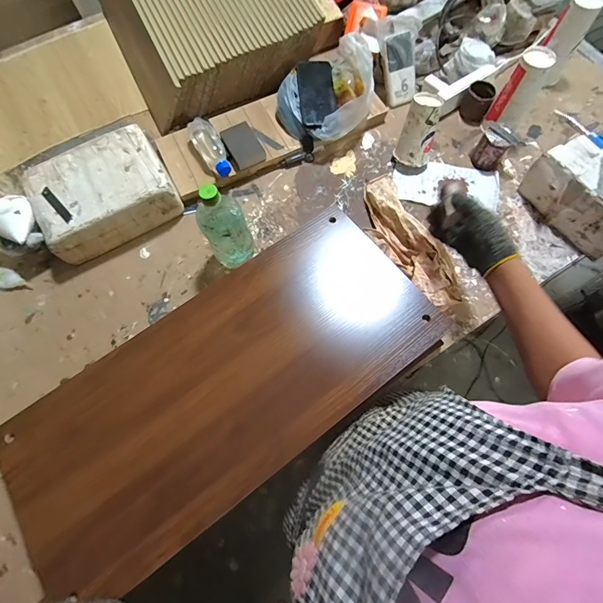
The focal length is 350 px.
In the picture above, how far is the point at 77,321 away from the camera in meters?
0.686

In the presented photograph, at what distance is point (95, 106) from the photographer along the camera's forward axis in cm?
85.4

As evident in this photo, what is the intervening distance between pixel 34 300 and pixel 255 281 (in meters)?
0.466

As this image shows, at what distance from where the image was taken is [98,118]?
851 millimetres

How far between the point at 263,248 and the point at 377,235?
23.8 centimetres

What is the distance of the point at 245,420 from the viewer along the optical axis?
53.5 cm

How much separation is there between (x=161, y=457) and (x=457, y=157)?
0.869m

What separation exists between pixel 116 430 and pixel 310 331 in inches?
13.11

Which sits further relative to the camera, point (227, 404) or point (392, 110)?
point (392, 110)

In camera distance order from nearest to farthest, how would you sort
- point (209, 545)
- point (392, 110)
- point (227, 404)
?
point (227, 404)
point (392, 110)
point (209, 545)

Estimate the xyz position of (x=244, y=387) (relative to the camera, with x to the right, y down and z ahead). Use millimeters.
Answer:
(-91, 136, 550)

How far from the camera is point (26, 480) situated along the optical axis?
0.502m

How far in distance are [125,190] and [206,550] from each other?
121.0 centimetres

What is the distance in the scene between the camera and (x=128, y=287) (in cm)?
71.0

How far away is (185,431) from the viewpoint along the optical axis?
525mm

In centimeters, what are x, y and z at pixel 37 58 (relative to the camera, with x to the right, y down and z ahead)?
(-67.5, -62.0, 88.6)

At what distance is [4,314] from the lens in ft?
2.254

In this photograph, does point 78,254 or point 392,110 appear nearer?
point 78,254

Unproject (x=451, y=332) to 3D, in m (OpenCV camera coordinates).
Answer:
(0.285, 0.058, 0.657)

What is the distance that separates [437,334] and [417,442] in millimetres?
321

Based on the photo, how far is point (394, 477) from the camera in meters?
0.293

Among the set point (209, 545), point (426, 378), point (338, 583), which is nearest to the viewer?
point (338, 583)

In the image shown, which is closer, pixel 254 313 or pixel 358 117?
pixel 254 313
